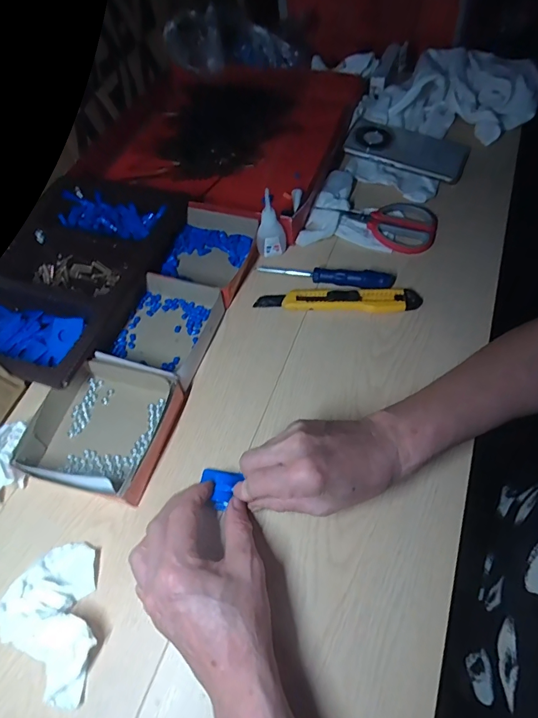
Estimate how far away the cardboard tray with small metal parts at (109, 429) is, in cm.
40.9
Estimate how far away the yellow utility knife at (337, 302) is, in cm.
47.2
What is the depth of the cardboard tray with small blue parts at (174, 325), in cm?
46.8
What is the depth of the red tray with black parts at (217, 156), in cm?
63.2
